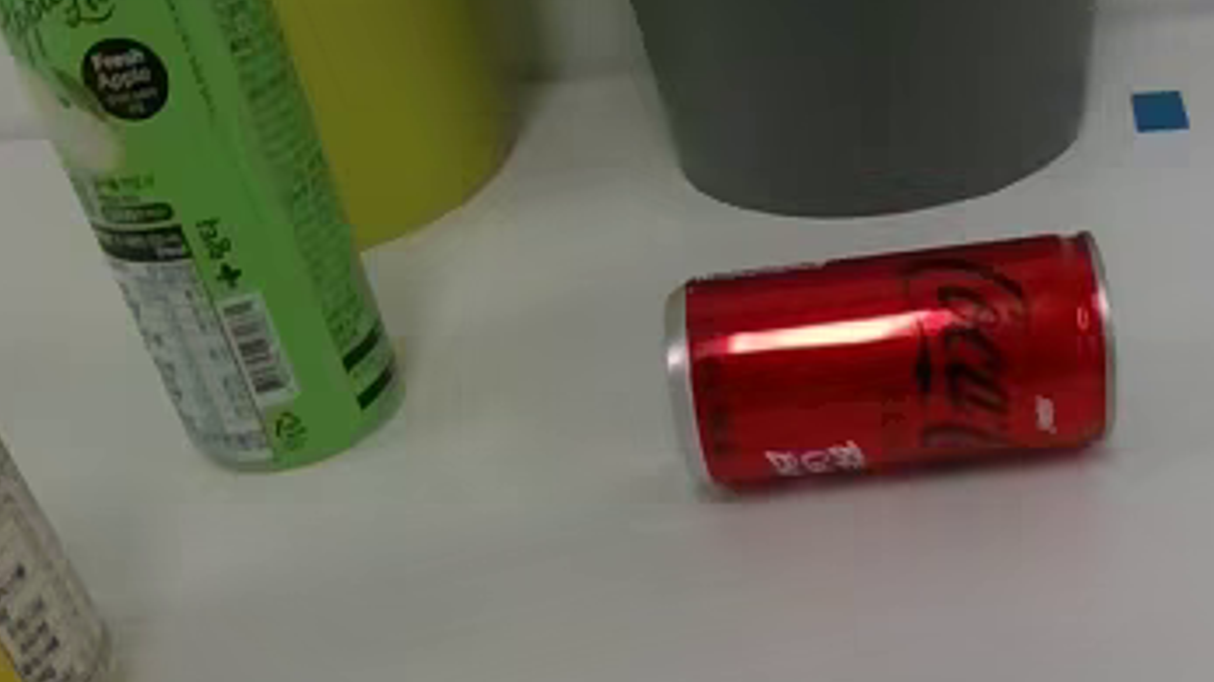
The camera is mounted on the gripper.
Query: Teleop here, how wide is the red can so I can set the jaws?
A) 5.5 centimeters B) 8.1 centimeters C) 3.7 centimeters
Result: A
Query: What is the true length of the red can, not its size in pixels?
A) 21.1 centimeters B) 4.7 centimeters C) 10.0 centimeters D) 2.2 centimeters
Result: C
Query: i need the depth for the red can
A) 32.1 centimeters B) 20.9 centimeters C) 49.3 centimeters D) 13.6 centimeters
Result: A
